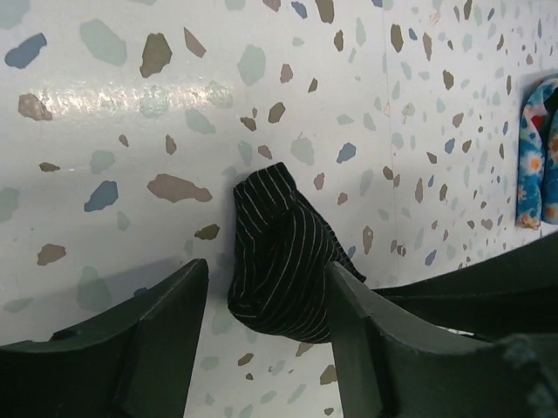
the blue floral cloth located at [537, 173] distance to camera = 39.5 centimeters
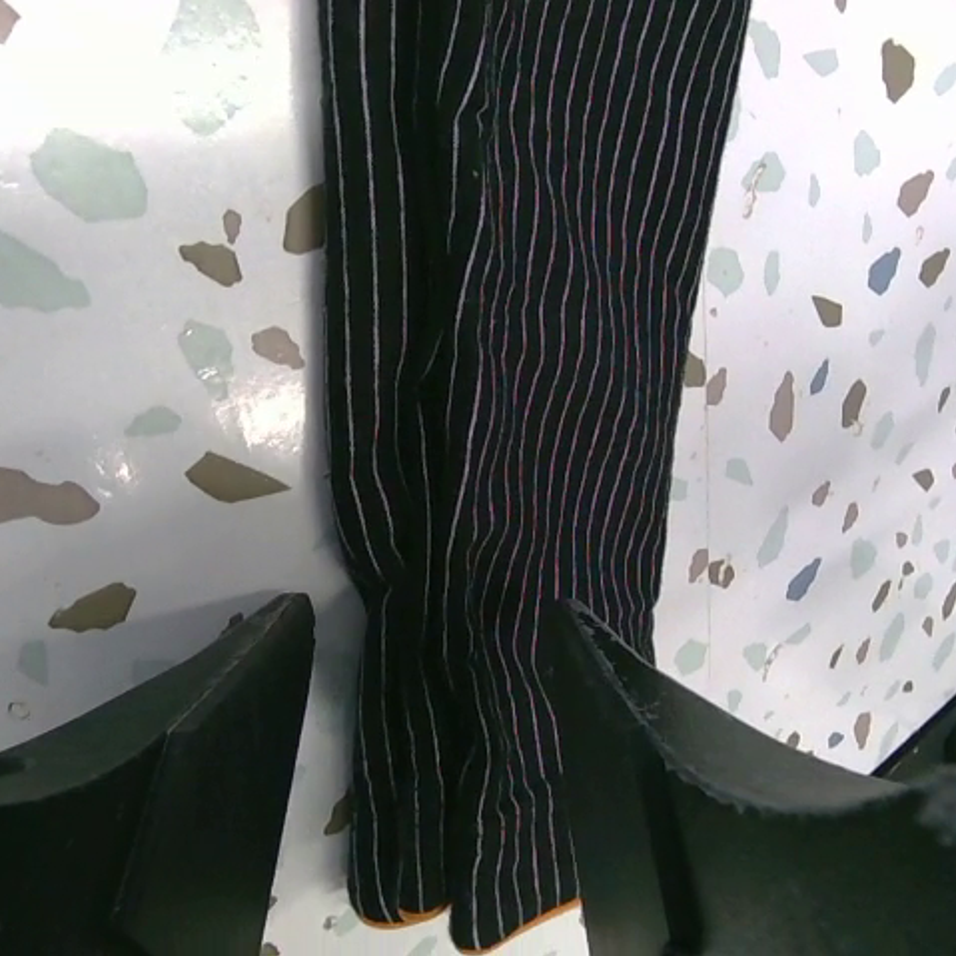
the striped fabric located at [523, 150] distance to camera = 14.9 centimeters
